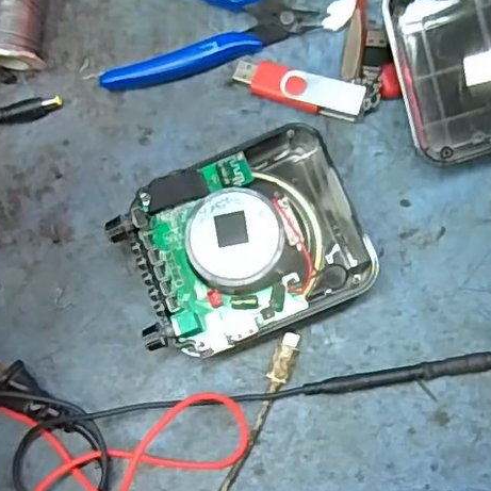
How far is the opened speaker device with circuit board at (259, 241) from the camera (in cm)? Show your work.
Endpoints: (143, 337), (373, 243)
True span ≈ 12.8 cm
Apparent span = √((373 - 143)² + (337 - 243)²) = 248 px
Focal length ≈ 620 px
Depth = focal length · true span / apparent span = 620 · 12.8 / 248 = 32.0 cm
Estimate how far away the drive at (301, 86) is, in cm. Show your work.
Endpoints: (233, 73), (370, 106)
True span ≈ 7.8 cm
Apparent span = √((370 - 233)² + (106 - 73)²) = 141 px
Depth = focal length · true span / apparent span = 620 · 7.8 / 141 = 34.3 cm
